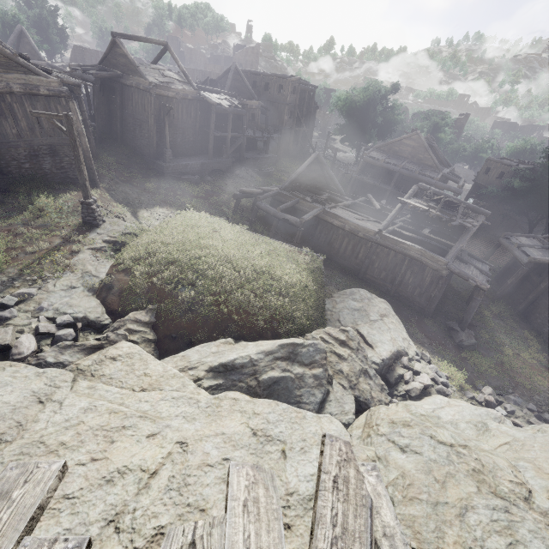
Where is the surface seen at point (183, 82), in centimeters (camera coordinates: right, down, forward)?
(-867, -1820, 2606)

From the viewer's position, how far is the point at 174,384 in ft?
25.3

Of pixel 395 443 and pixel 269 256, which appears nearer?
pixel 395 443

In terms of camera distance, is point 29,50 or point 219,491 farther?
point 29,50

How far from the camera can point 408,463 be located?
6164 mm

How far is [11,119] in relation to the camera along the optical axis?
46.8 feet

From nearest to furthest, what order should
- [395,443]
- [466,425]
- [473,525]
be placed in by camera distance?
[473,525] → [395,443] → [466,425]

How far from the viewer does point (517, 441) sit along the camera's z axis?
8.04 metres

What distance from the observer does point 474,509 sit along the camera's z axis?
5.51 metres

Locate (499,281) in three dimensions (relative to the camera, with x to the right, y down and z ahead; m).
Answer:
(20.52, 0.66, 25.02)

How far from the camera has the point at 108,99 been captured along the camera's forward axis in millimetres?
26750

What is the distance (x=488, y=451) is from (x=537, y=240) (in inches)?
923

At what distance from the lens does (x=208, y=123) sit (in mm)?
29000

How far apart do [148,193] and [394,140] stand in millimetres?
28736

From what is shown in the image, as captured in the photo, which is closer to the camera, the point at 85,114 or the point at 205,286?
the point at 205,286

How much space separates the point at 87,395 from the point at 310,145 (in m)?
50.7

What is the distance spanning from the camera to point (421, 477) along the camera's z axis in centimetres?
587

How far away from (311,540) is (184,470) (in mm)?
4021

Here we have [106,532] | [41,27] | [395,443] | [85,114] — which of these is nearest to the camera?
[106,532]

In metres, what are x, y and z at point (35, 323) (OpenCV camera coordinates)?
(-7.33, 1.51, 8.42)

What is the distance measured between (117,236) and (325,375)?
37.7ft

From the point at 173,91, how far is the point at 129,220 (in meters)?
14.8

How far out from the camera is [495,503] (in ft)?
18.5
